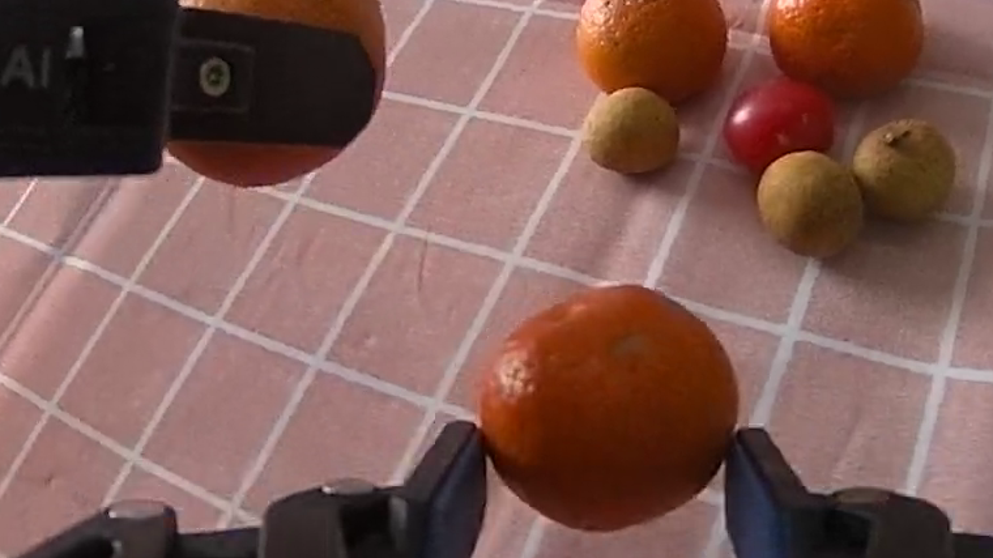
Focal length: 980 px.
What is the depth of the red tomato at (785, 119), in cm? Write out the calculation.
True size ≈ 3.0 cm
Edge pixels: (724, 139), (833, 105)
Apparent size = √((833 − 724)² + (139 − 105)²) = 114 px
Depth = focal length × true size / apparent size = 980 × 3.0 / 114 = 25.8 cm
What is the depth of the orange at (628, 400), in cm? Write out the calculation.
True size ≈ 3.4 cm
Edge pixels: (495, 467), (724, 352)
Apparent size = √((724 − 495)² + (467 − 352)²) = 256 px
Depth = focal length × true size / apparent size = 980 × 3.4 / 256 = 13.0 cm
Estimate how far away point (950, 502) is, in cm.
20.3
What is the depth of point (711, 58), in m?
0.277
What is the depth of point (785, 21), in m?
0.266
